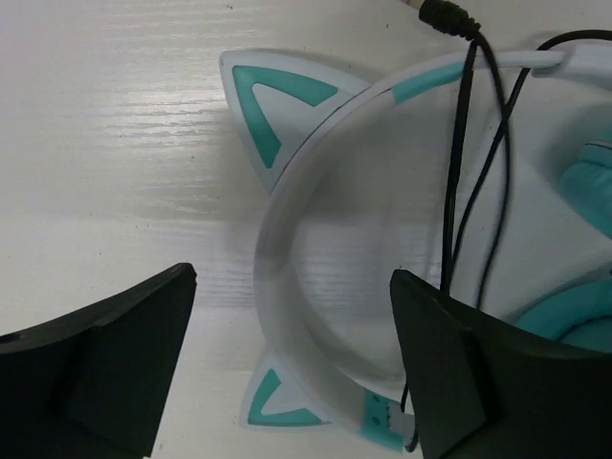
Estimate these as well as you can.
Ignoring left-right and up-down, how far ahead of the fingers along the gripper's pointing direction is the ear cup near [587, 181] (cm)? Number only.
2.2

distance gripper fingertips→the teal-faced cat ear near [274, 405] (cm)? Number only.
7.4

Gripper needs to go left or right to reach the ear cup near [587, 181]?
right

